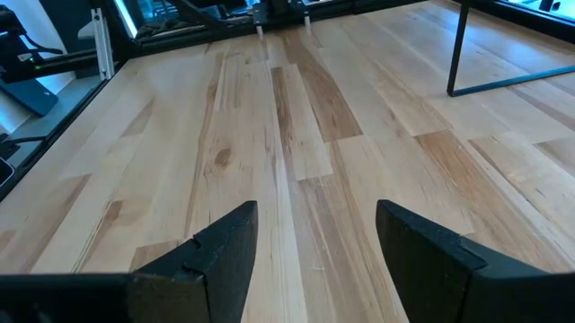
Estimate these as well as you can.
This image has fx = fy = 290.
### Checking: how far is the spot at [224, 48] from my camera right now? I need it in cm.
The depth is 61.7cm.

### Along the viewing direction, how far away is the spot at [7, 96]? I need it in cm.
247.4cm or so.

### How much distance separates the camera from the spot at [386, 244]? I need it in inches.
Depth: 3.8in.

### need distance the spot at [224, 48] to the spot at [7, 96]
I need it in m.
~2.972m

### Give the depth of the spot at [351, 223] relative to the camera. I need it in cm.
It's about 22.7cm away.

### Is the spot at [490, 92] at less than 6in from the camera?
no

